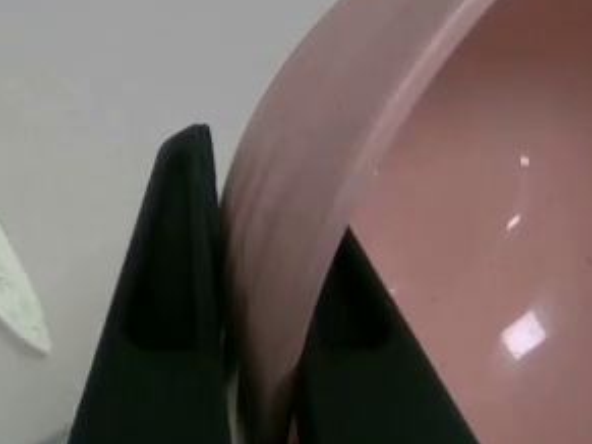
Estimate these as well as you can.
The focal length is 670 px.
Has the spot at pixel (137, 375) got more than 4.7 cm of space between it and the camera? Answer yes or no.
Yes

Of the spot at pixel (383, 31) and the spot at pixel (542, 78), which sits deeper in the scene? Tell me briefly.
The spot at pixel (542, 78), by depth.

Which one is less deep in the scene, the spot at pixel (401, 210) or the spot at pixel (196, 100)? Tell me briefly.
the spot at pixel (401, 210)

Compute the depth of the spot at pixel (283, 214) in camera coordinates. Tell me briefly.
7.9 cm, roughly.

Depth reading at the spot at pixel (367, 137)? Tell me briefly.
I'd estimate 7.0 cm.

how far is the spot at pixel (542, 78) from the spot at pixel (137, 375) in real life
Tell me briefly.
11.1 cm or so.

